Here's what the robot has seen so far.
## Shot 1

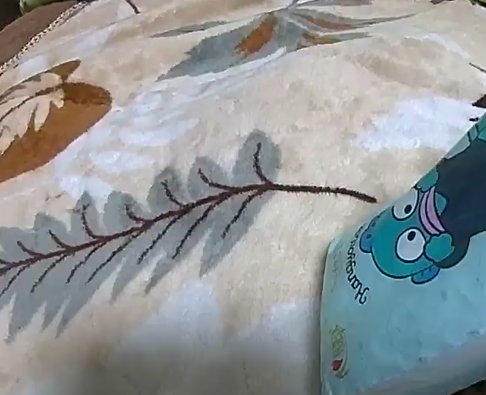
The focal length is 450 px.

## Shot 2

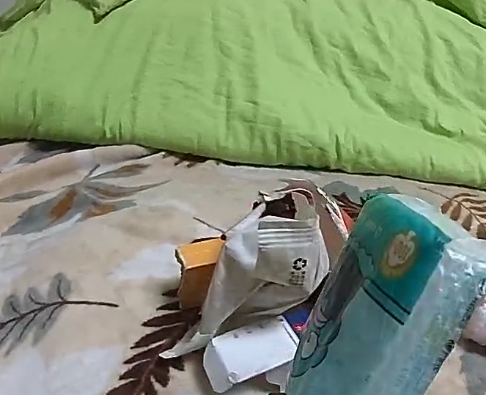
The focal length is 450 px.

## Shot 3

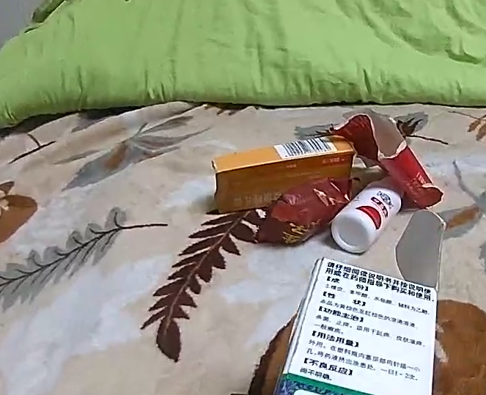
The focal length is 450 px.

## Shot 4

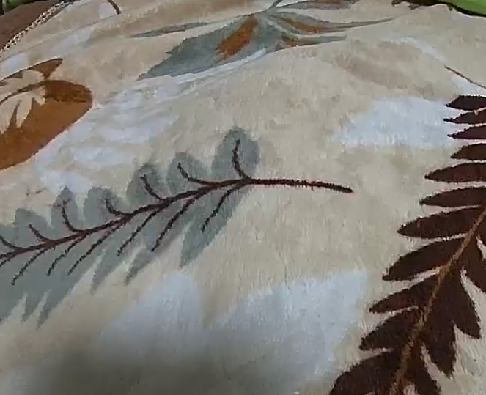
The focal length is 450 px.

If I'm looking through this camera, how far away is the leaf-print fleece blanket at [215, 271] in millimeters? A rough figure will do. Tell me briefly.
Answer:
Its depth is about 141 mm.
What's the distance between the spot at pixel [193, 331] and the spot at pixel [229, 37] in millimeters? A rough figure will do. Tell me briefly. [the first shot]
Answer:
About 200 mm apart.
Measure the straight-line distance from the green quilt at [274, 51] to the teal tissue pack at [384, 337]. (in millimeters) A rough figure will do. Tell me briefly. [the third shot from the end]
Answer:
Looks like 531 mm.
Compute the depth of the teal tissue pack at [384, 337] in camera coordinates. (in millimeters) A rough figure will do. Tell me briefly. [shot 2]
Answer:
The teal tissue pack at [384, 337] sits about 81 mm away.
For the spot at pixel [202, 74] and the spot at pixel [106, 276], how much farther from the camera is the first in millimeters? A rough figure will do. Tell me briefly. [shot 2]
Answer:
Approximately 240 mm.
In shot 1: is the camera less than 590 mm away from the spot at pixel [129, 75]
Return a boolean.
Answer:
True
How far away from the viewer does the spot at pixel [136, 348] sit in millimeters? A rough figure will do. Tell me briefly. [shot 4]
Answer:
Roughly 125 mm.
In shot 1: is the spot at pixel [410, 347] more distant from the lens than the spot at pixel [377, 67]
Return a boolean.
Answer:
False
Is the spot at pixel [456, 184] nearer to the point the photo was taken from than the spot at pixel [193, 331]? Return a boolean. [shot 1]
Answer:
True
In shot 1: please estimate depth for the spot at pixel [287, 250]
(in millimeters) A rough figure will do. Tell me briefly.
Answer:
Depth: 146 mm.
